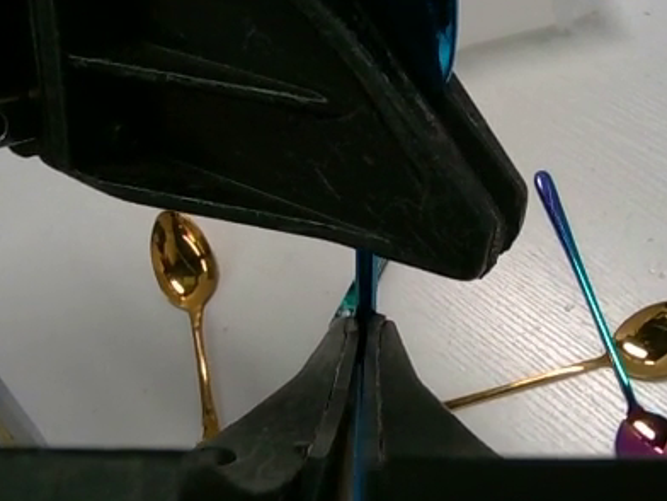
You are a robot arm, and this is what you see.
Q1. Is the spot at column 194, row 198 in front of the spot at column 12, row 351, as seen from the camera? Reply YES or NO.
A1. YES

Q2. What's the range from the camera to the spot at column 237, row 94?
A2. 119 mm

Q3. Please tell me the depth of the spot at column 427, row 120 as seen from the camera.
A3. 108 mm

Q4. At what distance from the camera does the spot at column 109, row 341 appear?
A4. 470 mm

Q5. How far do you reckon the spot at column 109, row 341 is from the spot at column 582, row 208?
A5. 327 mm

